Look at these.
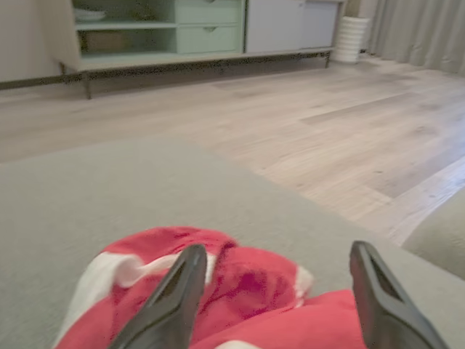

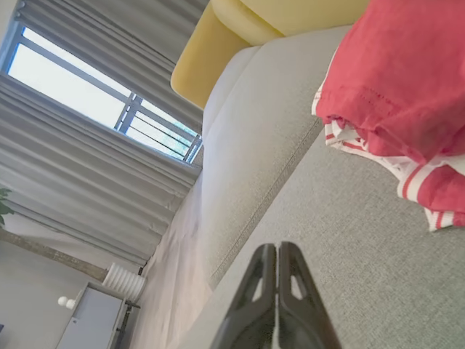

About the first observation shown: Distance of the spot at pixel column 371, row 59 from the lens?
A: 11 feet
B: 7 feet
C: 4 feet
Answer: A
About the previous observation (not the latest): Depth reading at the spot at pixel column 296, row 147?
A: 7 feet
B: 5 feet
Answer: B
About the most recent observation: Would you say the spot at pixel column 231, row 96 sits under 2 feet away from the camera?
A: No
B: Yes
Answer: A
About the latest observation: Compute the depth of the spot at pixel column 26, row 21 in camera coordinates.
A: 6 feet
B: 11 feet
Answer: B
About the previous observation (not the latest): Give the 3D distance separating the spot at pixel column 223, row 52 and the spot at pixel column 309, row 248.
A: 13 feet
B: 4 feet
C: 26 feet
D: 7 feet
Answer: D
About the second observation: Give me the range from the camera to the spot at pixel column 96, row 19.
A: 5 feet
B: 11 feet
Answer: B
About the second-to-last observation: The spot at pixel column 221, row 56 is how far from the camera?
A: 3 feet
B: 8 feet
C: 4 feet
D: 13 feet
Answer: B
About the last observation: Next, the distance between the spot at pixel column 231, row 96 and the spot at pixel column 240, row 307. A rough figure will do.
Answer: 4 feet
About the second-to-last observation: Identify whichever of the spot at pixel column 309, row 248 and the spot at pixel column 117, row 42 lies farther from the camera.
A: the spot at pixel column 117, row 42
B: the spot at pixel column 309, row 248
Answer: A
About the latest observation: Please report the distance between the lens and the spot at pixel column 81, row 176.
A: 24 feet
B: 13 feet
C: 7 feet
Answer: B
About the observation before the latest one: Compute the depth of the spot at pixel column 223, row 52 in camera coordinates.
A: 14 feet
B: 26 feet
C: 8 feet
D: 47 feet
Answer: C
